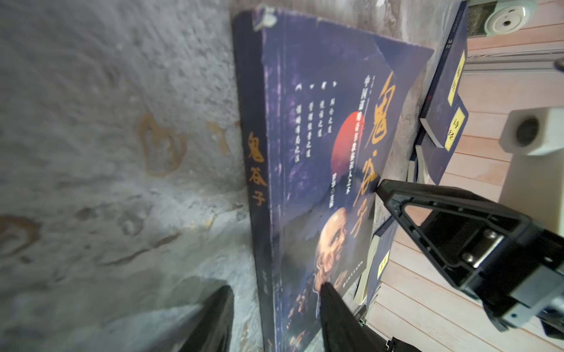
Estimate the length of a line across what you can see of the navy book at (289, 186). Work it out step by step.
Actual size ≈ 12.5 cm
Endpoints: (258, 296), (336, 24)
Size in the image = √((336 − 258)² + (296 − 24)²) = 283 px
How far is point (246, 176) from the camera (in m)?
0.081
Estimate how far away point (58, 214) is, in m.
0.044
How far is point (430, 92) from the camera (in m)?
0.314
